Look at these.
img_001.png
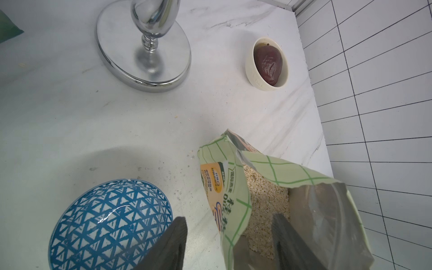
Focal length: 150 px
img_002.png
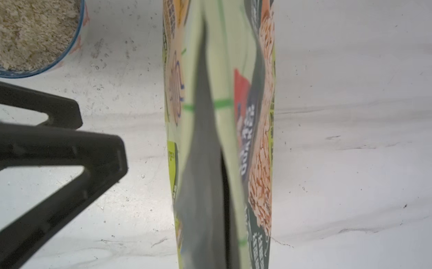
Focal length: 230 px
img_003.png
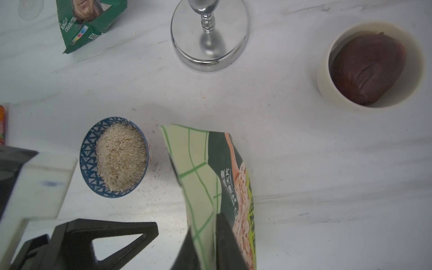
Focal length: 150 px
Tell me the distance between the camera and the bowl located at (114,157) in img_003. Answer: Approx. 23.2 cm.
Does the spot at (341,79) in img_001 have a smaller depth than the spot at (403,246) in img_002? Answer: No.
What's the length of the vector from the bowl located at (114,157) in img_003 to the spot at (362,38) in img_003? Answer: Approx. 37.8 cm.
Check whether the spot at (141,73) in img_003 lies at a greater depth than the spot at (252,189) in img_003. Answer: Yes.
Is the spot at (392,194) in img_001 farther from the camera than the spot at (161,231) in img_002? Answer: Yes.
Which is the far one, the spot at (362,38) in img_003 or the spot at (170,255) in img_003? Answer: The spot at (170,255) in img_003.
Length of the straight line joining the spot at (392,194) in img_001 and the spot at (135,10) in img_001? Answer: Approx. 72.6 cm.
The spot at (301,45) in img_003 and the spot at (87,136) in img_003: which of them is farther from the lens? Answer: The spot at (301,45) in img_003.
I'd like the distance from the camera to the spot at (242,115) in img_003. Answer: Approx. 27.5 cm.
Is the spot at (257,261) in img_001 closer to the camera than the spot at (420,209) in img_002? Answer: Yes.
